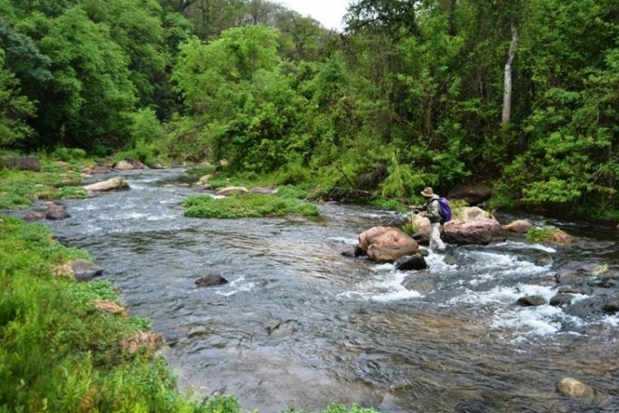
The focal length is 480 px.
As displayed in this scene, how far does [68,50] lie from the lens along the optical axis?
38.2 meters

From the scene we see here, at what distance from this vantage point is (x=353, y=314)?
926 centimetres

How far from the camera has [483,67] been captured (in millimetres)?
24735

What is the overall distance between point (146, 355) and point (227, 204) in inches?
542

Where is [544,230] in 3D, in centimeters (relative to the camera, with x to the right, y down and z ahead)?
(745, 77, 1542)

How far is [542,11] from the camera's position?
23.1m

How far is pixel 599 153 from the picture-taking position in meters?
19.2

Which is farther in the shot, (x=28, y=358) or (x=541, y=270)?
(x=541, y=270)

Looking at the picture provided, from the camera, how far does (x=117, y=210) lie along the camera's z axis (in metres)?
20.0

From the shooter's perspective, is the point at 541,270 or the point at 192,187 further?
the point at 192,187

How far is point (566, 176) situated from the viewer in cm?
1917

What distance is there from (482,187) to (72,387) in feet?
71.4

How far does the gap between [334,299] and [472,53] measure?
63.5ft

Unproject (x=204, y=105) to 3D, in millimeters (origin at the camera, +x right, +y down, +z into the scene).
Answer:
(-8158, -7763, 37045)

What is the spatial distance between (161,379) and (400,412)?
293 centimetres

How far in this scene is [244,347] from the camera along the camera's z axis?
769 centimetres

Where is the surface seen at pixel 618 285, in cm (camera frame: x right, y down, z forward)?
(670, 171, 1054)

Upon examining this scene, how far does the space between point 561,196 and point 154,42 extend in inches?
2143

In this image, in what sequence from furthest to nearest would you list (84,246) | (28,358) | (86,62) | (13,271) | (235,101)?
(86,62), (235,101), (84,246), (13,271), (28,358)

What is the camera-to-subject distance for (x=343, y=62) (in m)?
28.9

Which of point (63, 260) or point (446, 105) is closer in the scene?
point (63, 260)

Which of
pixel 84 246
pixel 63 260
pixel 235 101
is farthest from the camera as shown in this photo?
pixel 235 101

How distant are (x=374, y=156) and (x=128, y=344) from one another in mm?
18319
